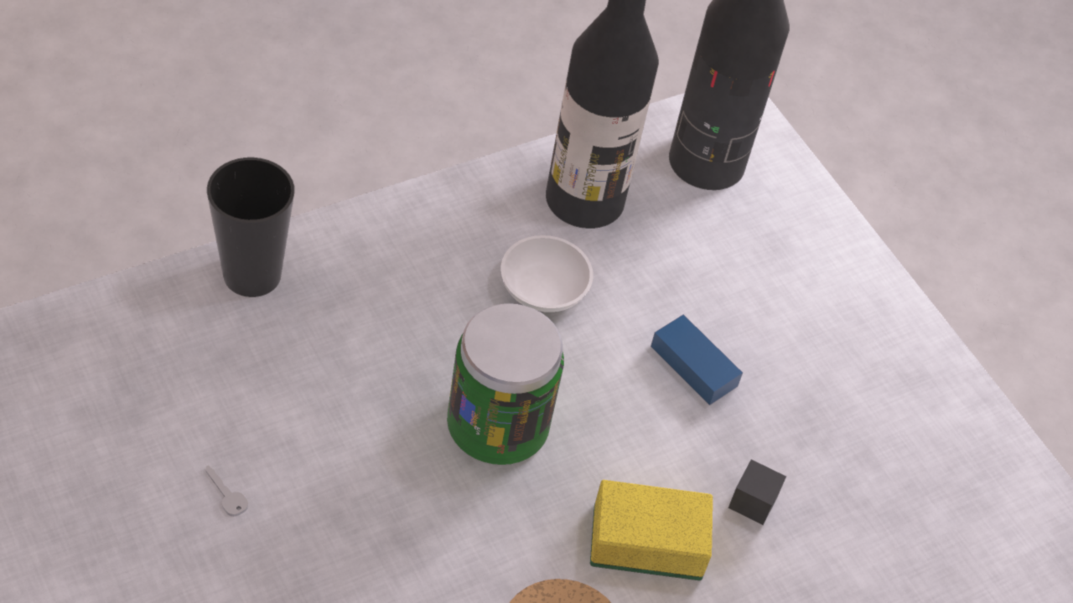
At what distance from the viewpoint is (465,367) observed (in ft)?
4.571

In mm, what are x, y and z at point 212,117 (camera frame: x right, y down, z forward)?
(-470, -267, 2540)

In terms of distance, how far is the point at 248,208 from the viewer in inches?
60.06

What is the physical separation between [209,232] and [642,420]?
3.515 ft

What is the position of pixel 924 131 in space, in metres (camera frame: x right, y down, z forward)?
(0.596, -0.261, 2.695)

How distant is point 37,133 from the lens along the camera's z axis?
2483mm

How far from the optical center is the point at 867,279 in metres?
1.636

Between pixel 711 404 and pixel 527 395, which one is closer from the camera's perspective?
pixel 527 395

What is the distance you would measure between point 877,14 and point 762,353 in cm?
142.3

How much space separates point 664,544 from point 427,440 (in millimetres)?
223

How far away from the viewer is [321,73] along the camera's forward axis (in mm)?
2620

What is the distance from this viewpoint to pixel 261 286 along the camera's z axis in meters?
1.528

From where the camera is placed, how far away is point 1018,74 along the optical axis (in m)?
2.799

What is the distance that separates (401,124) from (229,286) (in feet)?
3.510

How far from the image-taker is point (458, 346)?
140.8cm
